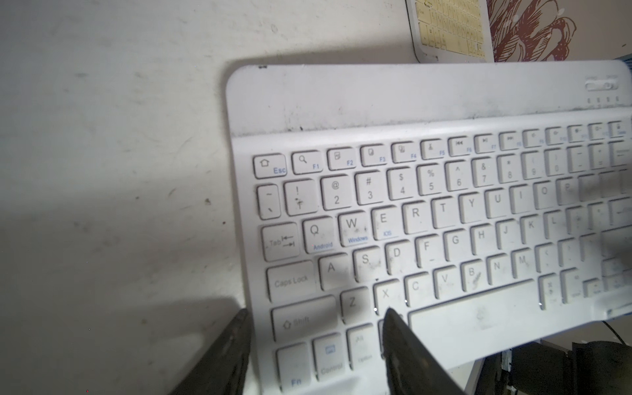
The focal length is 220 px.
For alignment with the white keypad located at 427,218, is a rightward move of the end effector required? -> Yes.
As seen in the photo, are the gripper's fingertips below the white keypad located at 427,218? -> Yes.
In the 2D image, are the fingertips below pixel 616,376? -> No.
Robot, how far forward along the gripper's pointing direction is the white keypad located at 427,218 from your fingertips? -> I'd say 3.1 cm.
